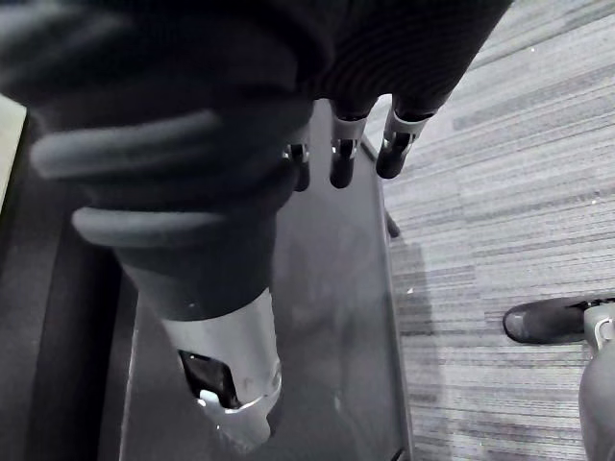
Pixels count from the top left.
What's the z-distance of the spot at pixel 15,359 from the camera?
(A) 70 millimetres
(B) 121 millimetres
A
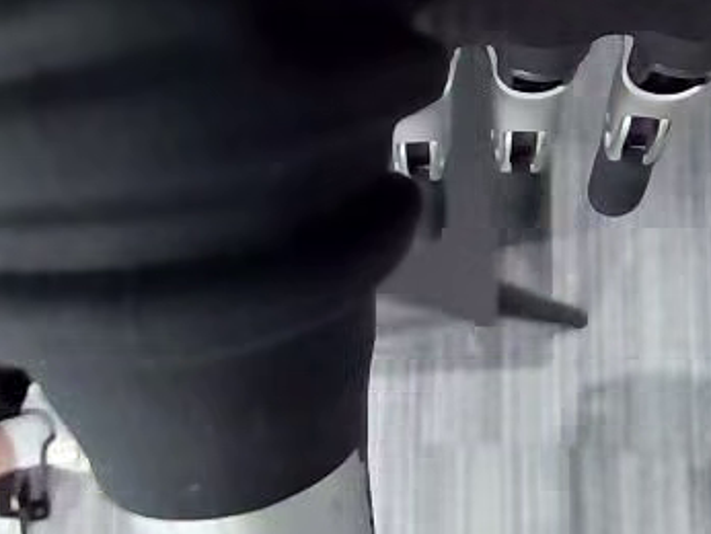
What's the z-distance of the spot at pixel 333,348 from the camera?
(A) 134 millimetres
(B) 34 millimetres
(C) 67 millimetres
C
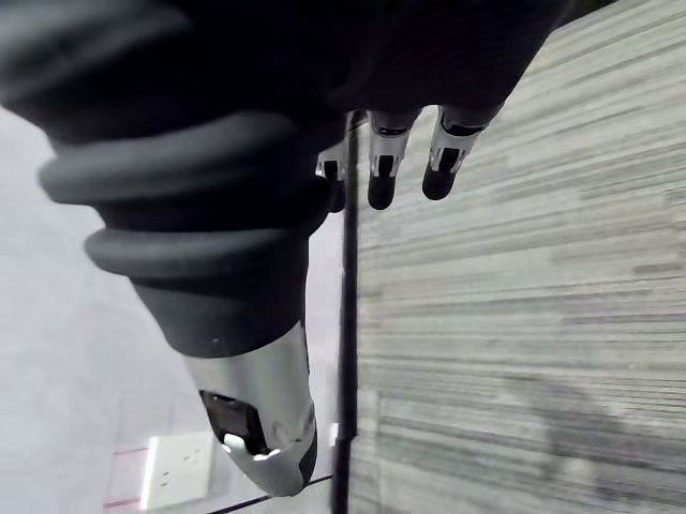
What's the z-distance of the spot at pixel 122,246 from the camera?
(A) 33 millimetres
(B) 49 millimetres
B
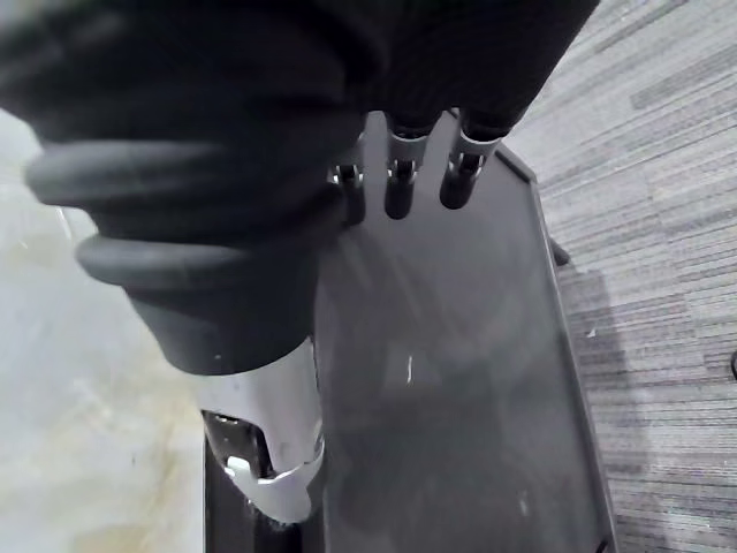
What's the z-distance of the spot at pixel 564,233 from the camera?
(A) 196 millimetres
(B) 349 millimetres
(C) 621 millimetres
C
